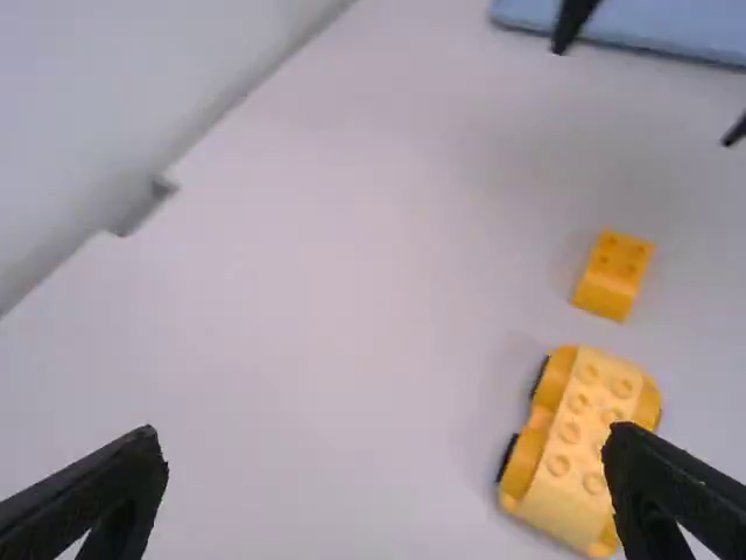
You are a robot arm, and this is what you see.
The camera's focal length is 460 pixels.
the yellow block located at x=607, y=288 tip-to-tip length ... 2.1 in
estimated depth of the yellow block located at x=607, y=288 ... 10.7 in
